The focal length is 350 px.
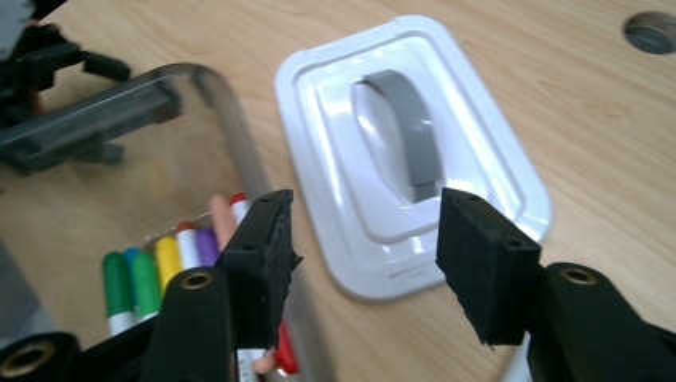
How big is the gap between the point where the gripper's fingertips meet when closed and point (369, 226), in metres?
0.148

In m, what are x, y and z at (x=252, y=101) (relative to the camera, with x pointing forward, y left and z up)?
(0.329, 0.081, 0.086)

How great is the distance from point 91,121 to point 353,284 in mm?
187

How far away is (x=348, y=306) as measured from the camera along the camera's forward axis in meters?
0.247

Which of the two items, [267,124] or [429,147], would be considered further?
[267,124]

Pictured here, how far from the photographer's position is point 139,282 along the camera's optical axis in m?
0.244

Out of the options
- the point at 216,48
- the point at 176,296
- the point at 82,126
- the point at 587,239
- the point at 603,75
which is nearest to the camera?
the point at 176,296

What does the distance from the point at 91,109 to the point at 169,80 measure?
4.5 centimetres

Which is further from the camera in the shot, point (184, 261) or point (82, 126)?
point (184, 261)

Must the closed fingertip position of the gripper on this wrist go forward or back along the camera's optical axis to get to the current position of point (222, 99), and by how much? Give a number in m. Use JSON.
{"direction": "forward", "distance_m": 0.061}

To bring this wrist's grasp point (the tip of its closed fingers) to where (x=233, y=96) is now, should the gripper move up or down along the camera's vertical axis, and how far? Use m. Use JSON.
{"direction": "up", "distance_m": 0.054}

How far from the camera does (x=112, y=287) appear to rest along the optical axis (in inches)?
9.38

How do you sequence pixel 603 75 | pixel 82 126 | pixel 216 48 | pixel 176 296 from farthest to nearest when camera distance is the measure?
pixel 216 48
pixel 603 75
pixel 82 126
pixel 176 296

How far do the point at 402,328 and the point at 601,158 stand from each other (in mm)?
201

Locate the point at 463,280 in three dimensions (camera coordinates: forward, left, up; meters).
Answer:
(0.085, -0.031, -0.022)

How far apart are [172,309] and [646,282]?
11.45 inches

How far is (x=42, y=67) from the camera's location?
29.9cm

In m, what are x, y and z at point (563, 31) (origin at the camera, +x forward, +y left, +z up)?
(0.314, -0.206, 0.146)

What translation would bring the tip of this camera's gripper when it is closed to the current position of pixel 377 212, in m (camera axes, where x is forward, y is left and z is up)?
(0.149, -0.021, -0.010)

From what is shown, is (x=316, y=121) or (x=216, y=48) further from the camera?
(x=216, y=48)

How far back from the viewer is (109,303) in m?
0.234

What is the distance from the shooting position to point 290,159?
299mm

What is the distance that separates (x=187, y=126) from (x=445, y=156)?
7.35 inches

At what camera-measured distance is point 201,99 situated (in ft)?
0.629

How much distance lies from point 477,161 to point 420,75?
95 millimetres

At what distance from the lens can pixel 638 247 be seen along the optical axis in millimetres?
237

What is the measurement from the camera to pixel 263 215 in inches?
3.40
